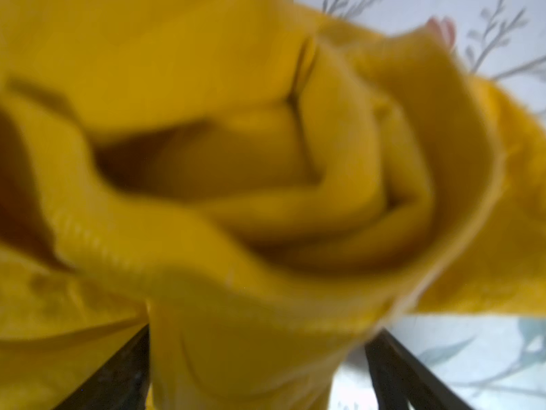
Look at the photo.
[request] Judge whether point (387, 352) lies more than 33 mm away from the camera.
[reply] Yes.
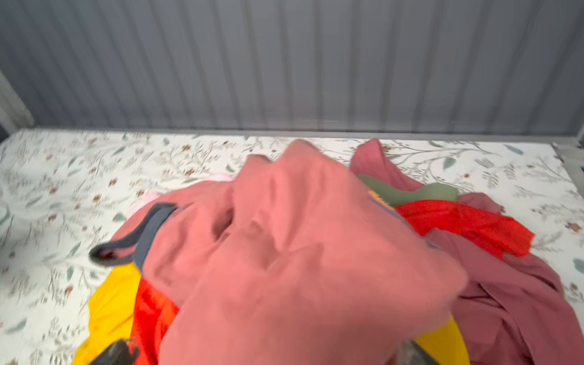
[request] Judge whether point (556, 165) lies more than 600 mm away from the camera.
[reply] No.
